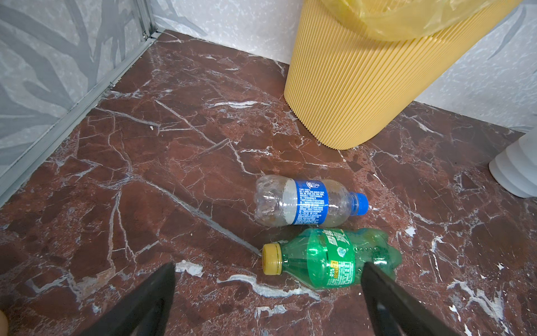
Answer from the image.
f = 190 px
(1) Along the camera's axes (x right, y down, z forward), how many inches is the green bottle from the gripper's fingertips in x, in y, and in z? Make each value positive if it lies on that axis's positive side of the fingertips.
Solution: (2.4, 1.5, 4.1)
